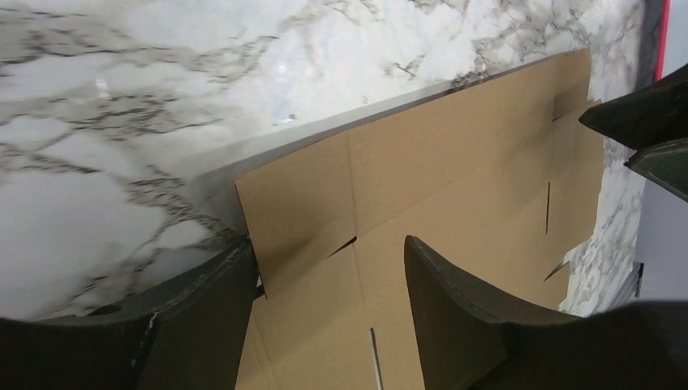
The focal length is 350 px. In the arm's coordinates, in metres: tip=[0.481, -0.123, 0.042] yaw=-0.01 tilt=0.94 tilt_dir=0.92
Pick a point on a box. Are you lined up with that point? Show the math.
Box: at (469, 172)
Spot straight below the gripper: (306, 234)
Error right in the picture ≈ 0.138 m
Error up in the picture ≈ 0.021 m
Picture right, in the arm's axes = (cos(yaw), sin(yaw)) = (cos(-0.01), sin(-0.01)) = (1.000, -0.010)
Picture up, in the arm's axes = (-sin(yaw), cos(yaw)) = (0.010, 1.000)
Move = error right × picture right + error up × picture up = 0.138 × (1.000, -0.010) + 0.021 × (0.010, 1.000) = (0.138, 0.020) m
Target = tip + move = (0.481, -0.123) + (0.138, 0.020) = (0.619, -0.103) m
Length of the move = √(0.138² + 0.020²) = 0.139 m
Lined up (within 0.02 m)? 0.139 ≥ 0.02, so no
